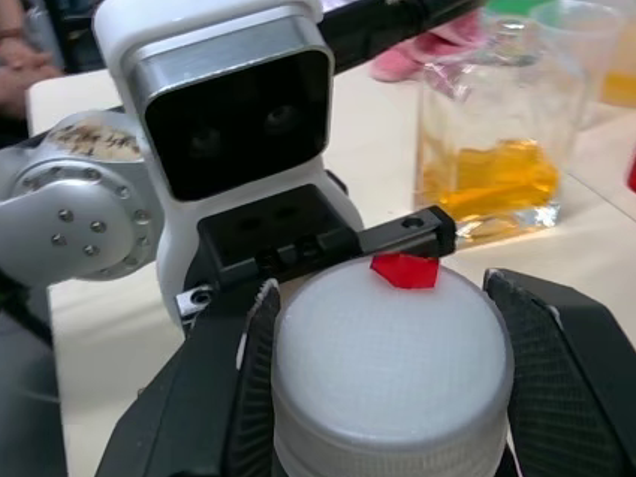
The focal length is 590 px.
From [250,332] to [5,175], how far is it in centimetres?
18.3

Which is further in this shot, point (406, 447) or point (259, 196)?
point (259, 196)

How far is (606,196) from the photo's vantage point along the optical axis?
1.465 ft

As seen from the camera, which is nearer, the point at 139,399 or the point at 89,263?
the point at 139,399

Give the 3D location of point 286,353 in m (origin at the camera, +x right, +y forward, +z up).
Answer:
(-0.005, 0.088, -0.017)

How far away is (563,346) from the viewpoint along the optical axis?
0.071 meters

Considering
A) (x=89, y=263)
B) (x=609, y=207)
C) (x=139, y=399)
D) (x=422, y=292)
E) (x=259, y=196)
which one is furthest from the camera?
(x=609, y=207)

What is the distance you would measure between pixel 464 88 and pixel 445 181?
2.49 inches

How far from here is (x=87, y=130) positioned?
0.733ft

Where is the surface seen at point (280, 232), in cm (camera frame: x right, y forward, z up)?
(-0.9, 14.6, 0.1)

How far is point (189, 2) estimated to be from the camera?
113 millimetres

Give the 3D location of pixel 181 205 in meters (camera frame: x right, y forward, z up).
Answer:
(-0.033, 0.143, 0.008)

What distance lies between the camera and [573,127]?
14.65 inches

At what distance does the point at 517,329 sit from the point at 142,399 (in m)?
0.055

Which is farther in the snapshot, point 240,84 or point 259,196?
point 259,196

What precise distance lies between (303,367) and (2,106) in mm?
1016

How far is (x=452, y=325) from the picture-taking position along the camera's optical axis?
0.089 meters

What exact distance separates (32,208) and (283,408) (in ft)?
0.549

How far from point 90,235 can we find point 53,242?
0.049 feet

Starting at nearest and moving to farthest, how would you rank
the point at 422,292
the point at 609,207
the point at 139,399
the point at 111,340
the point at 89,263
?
the point at 139,399, the point at 422,292, the point at 89,263, the point at 111,340, the point at 609,207

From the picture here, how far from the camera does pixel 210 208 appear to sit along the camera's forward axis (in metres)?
0.146

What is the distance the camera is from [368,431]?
77 millimetres

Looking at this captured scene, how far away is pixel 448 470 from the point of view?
8.0cm
